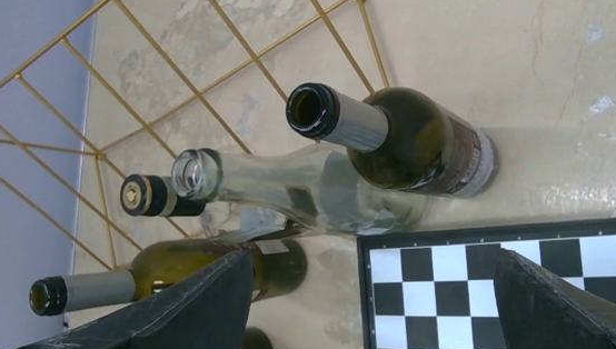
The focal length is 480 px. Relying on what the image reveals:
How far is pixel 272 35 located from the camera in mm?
651

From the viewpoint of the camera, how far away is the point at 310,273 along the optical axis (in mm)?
587

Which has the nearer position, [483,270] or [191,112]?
[483,270]

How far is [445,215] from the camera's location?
19.55 inches

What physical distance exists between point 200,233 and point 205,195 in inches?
16.64

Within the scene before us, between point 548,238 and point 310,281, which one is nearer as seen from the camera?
point 548,238

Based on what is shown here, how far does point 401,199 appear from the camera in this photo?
17.70 inches

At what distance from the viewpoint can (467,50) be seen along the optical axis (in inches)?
19.66

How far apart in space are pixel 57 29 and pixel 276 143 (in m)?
0.496

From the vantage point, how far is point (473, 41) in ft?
1.630

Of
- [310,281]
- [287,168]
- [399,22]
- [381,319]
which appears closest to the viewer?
[287,168]

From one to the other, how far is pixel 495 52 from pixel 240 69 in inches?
13.42

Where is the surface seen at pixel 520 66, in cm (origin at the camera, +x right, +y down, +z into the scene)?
(21.4, -10.9, 46.6)

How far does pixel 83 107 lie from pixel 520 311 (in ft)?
3.133

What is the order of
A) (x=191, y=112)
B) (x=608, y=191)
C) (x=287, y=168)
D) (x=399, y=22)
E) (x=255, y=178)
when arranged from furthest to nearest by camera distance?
(x=191, y=112), (x=399, y=22), (x=608, y=191), (x=287, y=168), (x=255, y=178)

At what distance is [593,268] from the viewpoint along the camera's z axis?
15.53 inches

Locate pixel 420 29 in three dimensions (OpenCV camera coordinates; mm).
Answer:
(126, -161, 532)

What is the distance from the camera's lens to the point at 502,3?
1.584 feet

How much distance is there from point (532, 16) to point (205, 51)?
0.447 meters

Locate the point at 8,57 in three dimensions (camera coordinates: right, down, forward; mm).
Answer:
(-461, -180, 825)

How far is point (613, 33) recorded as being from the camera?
0.420 meters

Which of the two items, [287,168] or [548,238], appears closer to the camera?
[287,168]

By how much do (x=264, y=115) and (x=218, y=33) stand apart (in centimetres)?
14.8
